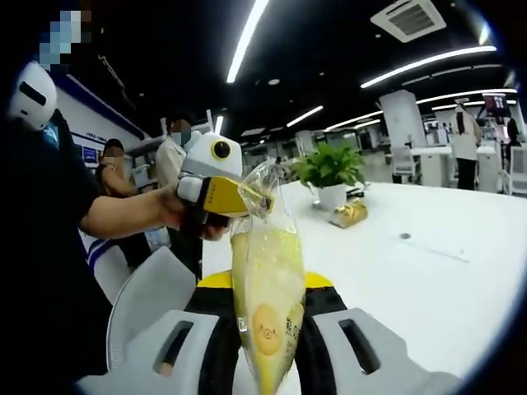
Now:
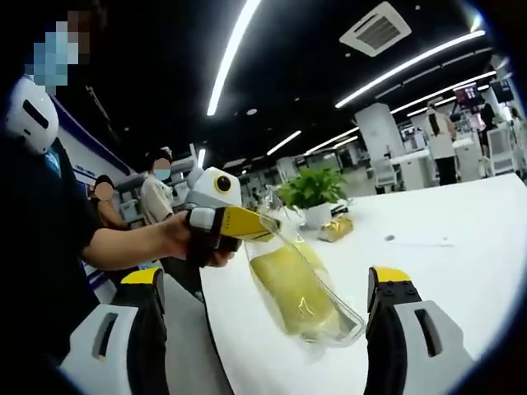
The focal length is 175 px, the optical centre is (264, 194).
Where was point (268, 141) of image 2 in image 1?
[288, 113]
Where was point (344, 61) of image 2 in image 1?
[374, 41]
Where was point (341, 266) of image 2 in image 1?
[349, 258]
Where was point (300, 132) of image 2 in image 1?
[322, 107]
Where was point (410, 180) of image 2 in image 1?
[428, 175]
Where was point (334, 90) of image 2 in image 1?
[361, 70]
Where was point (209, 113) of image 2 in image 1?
[229, 80]
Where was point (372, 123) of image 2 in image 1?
[396, 110]
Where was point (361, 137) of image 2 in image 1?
[383, 122]
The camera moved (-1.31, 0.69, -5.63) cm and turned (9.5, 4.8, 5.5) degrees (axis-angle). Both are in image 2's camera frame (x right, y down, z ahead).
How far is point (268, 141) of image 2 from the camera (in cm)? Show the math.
Same point in image 1: (288, 113)
Lens distortion: too large to triangulate
Depth ≈ 528.5 cm
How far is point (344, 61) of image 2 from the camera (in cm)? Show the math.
Same point in image 1: (374, 41)
Lens distortion: too large to triangulate
Depth ≈ 239.1 cm
